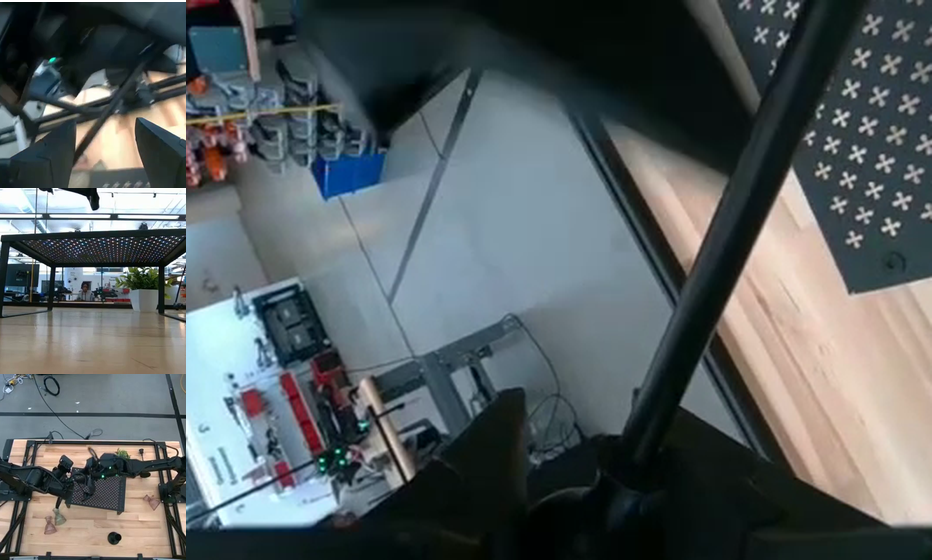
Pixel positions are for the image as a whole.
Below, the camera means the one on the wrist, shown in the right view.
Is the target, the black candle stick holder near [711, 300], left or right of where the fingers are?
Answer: right
